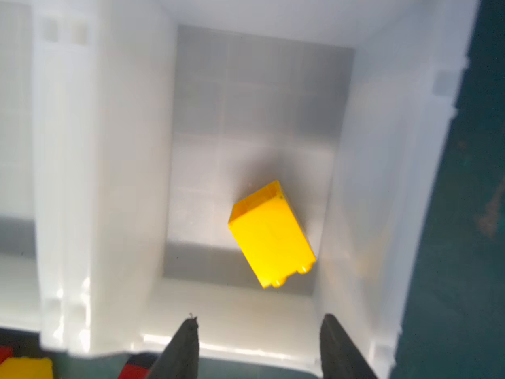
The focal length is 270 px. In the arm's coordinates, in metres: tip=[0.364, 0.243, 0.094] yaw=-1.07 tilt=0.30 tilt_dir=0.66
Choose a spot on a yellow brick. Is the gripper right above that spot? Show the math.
Yellow brick: at (264, 226)
Going straight down, the gripper lands at: (254, 265)
Gap right in the picture ≈ 0.005 m
Gap up in the picture ≈ 0.020 m
Picture right, in the arm's axes = (cos(yaw), sin(yaw)) = (cos(-1.07), sin(-1.07)) = (0.480, -0.877)
Picture up, in the arm's axes = (-sin(yaw), cos(yaw)) = (0.877, 0.480)
Move = gap right × picture right + gap up × picture up = 0.005 × (0.480, -0.877) + 0.020 × (0.877, 0.480) = (0.020, 0.005) m
Goal = tip + move = (0.364, 0.243) + (0.020, 0.005) = (0.384, 0.248) m
Distance to move = √(0.020² + 0.005²) = 0.021 m
Lined up (within 0.02 m)? 0.021 ≥ 0.02, so no
